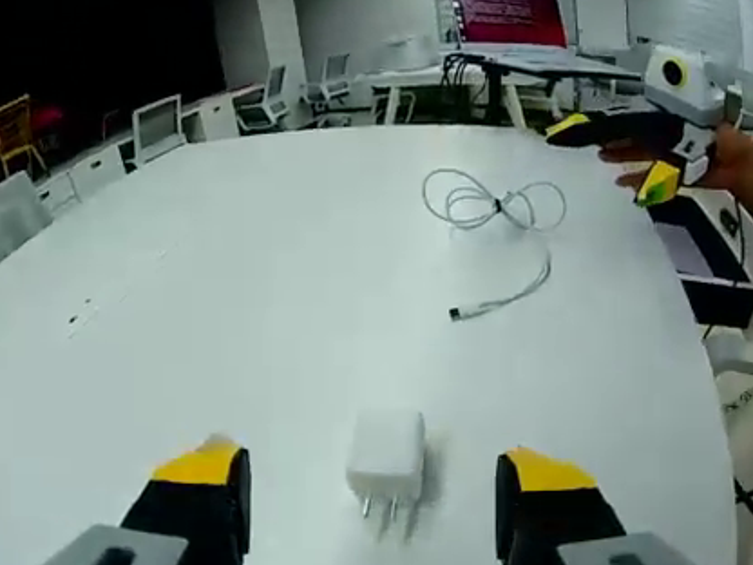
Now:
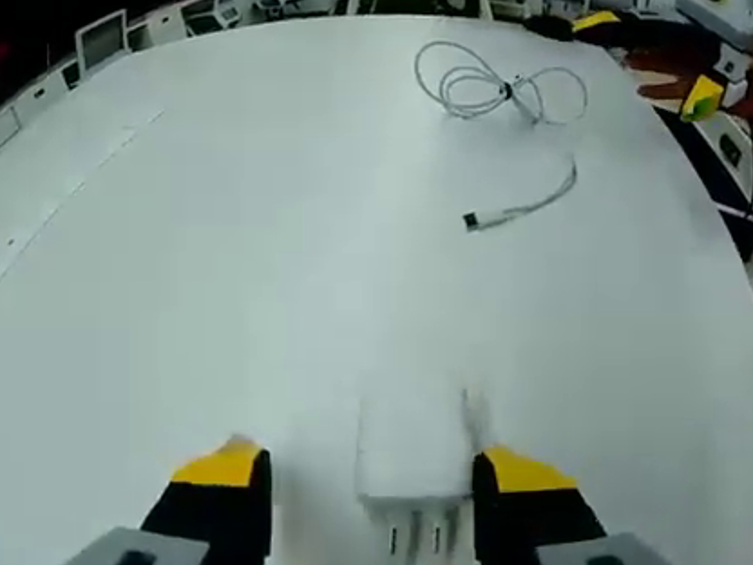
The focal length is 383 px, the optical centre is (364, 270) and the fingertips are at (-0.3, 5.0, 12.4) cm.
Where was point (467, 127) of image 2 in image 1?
[466, 236]
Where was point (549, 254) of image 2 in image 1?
[515, 335]
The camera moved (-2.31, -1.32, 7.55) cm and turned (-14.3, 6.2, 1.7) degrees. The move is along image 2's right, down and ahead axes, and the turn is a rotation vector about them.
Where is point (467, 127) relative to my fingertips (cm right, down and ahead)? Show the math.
In image 1: (466, 236)
Lens distortion: too large to triangulate
Depth ~ 28.6 cm
Right of the camera ~ 8.3 cm
Down from the camera ~ -11.5 cm
Offset = (right, down, depth) - fingertips = (8.3, -11.5, 28.6) - (-0.3, 5.0, 12.4) = (8.6, -16.5, 16.2) cm
Between the fingers? no
